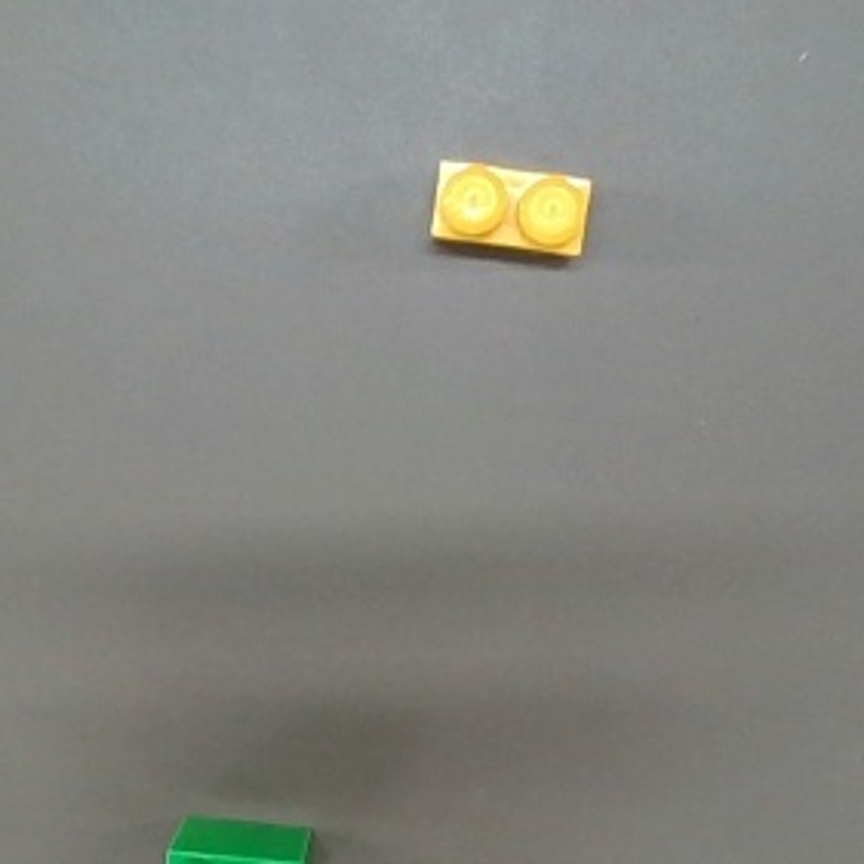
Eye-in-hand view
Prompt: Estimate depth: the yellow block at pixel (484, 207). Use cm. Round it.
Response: Somewhere near 47 centimetres.

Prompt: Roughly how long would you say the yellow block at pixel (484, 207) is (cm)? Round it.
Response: It's 6 centimetres long.

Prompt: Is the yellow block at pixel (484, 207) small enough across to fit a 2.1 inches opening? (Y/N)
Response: Y

